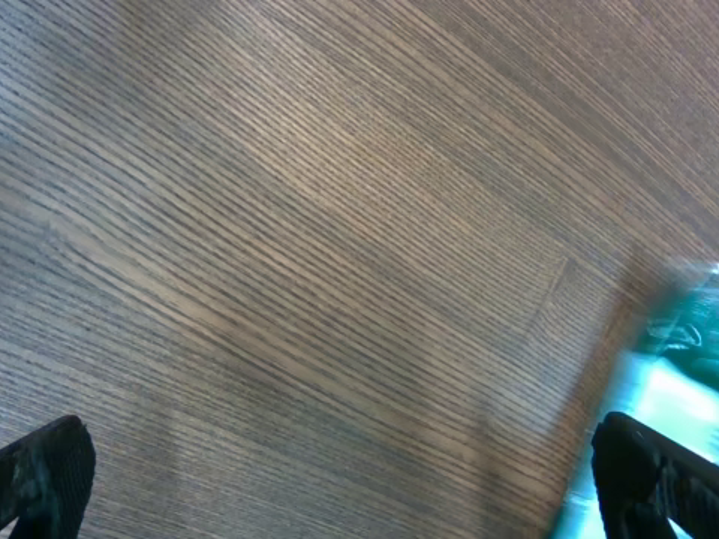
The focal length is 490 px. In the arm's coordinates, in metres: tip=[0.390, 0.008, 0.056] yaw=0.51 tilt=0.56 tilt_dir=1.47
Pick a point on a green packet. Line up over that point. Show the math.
Green packet: pixel (712, 382)
Spot straight below the gripper: (272, 372)
Error right in the image: about 0.202 m
Error up in the image: about -0.017 m
Image right, in the arm's axes = (cos(yaw), sin(yaw)) = (cos(0.51), sin(0.51)) = (0.873, 0.488)
Image up, in the arm's axes = (-sin(yaw), cos(yaw)) = (-0.488, 0.873)
Move = error right * image right + error up * image up = 0.202 * (0.873, 0.488) + (-0.017) * (-0.488, 0.873) = (0.185, 0.084) m
Goal = tip + move = (0.390, 0.008) + (0.185, 0.084) = (0.575, 0.092) m
Distance to move = sqrt(0.185^2 + 0.084^2) = 0.203 m
Already lined up (within 0.02 m)? 0.203 >= 0.02, so no
